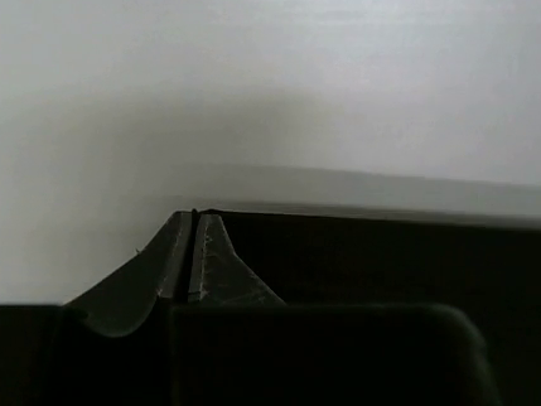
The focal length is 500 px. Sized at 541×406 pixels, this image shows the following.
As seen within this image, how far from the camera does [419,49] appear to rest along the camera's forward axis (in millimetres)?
177

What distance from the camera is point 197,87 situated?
0.182m

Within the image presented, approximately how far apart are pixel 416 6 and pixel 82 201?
14.6cm

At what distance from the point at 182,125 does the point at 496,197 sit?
121 mm

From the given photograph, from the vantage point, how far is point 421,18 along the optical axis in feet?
0.569

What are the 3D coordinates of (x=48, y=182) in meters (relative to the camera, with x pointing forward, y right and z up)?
(0.195, -0.091, 0.008)

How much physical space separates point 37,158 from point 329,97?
0.388ft

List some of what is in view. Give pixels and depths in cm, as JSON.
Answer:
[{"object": "trousers", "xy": [413, 266], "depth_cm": 19.6}]

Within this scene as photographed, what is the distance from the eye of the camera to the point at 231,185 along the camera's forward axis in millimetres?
195

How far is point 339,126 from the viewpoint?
0.612 ft

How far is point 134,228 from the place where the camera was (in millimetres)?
201

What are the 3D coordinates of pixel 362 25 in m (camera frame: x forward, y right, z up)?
(0.174, 0.032, 0.062)

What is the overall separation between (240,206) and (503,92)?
104mm

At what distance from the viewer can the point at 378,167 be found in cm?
19.2

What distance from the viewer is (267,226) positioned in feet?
0.636
